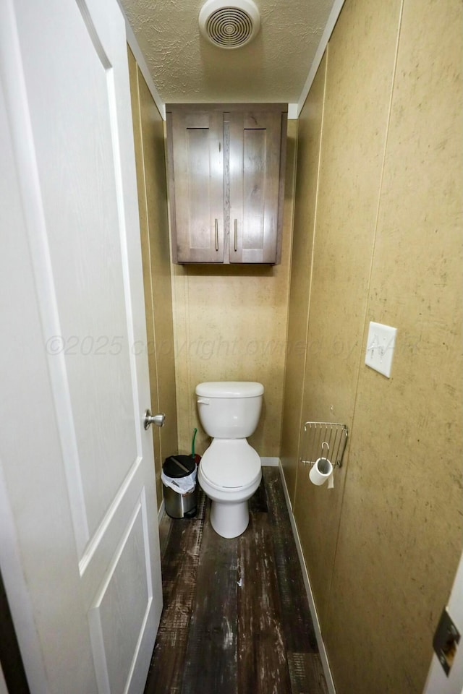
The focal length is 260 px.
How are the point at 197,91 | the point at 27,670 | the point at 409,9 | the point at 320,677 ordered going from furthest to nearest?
the point at 197,91 → the point at 320,677 → the point at 409,9 → the point at 27,670

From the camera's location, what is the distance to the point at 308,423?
946 millimetres

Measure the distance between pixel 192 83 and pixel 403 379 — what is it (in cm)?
170

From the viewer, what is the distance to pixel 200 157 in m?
1.38

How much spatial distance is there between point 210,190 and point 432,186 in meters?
1.20

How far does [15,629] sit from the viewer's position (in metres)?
0.38

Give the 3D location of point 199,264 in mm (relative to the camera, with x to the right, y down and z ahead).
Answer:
(-210, -541, 1687)

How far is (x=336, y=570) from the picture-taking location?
0.89 metres

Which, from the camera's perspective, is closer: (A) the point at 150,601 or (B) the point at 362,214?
(B) the point at 362,214

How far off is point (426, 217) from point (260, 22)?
3.75ft

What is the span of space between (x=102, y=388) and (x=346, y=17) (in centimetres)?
140

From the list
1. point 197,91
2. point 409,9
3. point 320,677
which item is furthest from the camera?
point 197,91

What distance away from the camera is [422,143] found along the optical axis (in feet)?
1.68

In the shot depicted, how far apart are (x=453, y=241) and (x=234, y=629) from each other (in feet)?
5.12

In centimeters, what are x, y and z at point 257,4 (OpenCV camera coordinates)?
(10, -124, 94)

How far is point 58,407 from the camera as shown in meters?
0.47

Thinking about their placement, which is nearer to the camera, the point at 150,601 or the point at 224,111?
the point at 150,601

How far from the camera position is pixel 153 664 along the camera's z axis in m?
0.99

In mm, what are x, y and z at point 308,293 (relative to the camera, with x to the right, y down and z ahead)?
(386, -270, 1294)

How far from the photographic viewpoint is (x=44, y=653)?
0.41 metres

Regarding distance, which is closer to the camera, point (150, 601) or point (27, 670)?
point (27, 670)

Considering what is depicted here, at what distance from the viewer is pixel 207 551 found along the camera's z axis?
1.41m

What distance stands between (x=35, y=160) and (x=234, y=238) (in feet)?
3.82
